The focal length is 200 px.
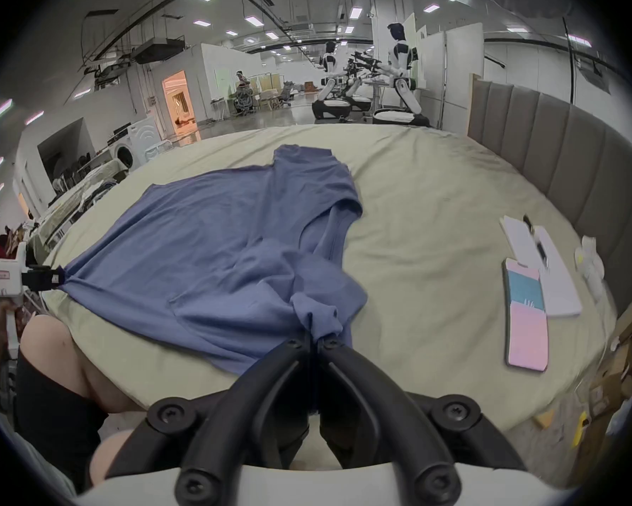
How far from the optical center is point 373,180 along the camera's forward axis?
1.284 ft

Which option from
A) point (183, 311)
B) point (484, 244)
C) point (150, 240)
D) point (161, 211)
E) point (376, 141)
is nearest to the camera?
point (183, 311)

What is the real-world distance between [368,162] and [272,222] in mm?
314

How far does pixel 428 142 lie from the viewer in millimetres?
613

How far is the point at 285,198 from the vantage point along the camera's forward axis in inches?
13.89

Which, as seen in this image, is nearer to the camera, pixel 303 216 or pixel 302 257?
pixel 302 257

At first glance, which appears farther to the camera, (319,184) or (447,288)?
(319,184)

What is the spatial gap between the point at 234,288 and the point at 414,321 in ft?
0.628

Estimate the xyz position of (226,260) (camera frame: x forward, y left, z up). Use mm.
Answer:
(257, 121, -11)

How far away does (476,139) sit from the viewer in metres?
0.697

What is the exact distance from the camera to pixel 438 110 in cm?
233.3

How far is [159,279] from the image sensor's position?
238 millimetres

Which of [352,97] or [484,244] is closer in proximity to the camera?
[484,244]

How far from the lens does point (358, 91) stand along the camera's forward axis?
386.3 centimetres

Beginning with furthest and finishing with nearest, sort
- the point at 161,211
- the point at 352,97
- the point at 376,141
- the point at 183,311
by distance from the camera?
the point at 352,97
the point at 376,141
the point at 161,211
the point at 183,311

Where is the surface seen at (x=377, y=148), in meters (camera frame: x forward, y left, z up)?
(0.551, -0.193, 0.322)

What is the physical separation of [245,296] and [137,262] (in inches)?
9.90

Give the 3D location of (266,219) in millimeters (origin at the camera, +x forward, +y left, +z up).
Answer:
(314, 79, 53)

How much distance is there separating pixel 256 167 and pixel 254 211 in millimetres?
203

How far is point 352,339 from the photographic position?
18.0cm

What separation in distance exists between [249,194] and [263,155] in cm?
25.6

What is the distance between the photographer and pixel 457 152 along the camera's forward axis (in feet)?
1.806

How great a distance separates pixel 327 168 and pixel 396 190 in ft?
0.502
